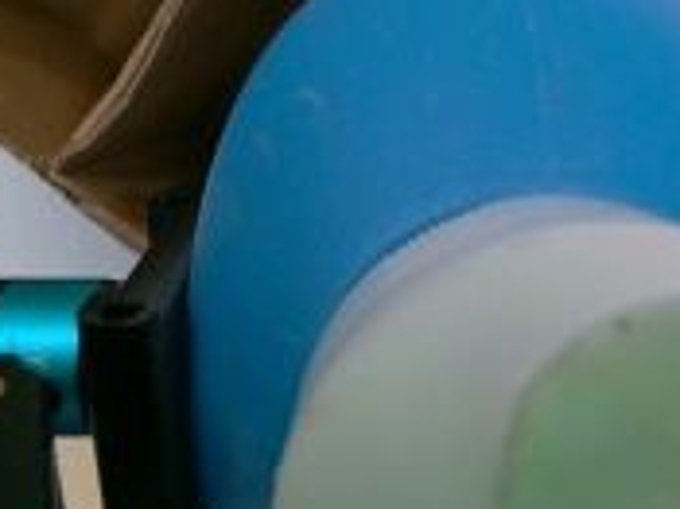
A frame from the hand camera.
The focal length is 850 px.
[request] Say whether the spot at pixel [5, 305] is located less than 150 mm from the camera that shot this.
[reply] yes
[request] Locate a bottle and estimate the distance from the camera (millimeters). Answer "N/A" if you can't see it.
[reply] [503, 141], 77 mm
